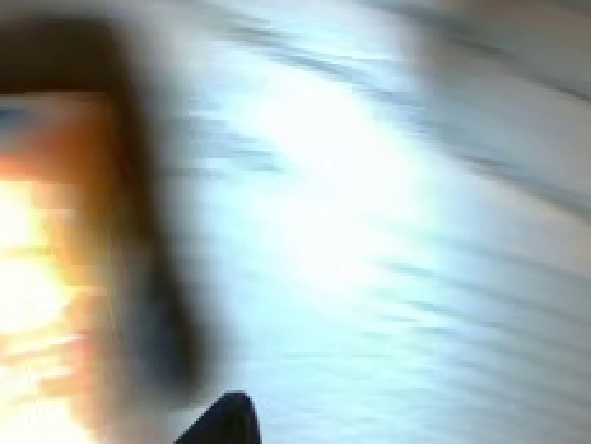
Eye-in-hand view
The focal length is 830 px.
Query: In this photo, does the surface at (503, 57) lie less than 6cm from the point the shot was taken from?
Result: No
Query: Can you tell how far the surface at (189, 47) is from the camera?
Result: Approximately 12.3cm.
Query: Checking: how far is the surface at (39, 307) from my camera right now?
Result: Depth: 12.8cm.
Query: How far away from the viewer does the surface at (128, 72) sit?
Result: 12.8cm.
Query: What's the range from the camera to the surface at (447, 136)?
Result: Roughly 12.0cm.
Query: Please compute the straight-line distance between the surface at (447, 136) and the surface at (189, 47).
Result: The distance is about 4.0cm.
